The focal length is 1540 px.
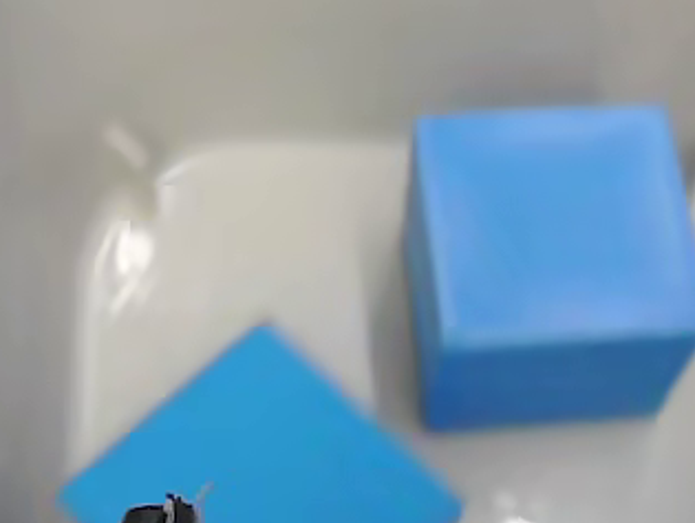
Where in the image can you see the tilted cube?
[261, 510]

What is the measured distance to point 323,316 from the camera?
329 millimetres

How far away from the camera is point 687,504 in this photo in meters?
0.313

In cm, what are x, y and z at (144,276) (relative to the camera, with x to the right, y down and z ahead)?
(-4.4, 0.3, 33.0)

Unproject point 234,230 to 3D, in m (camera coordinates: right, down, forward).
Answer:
(-0.025, -0.007, 0.337)

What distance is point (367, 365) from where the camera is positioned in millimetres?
323

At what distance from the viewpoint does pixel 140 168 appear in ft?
1.101

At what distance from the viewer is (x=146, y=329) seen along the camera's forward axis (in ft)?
1.068

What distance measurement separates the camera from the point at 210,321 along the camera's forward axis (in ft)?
1.077

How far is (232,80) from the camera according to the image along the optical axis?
1.067 ft

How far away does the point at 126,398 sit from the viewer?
317mm
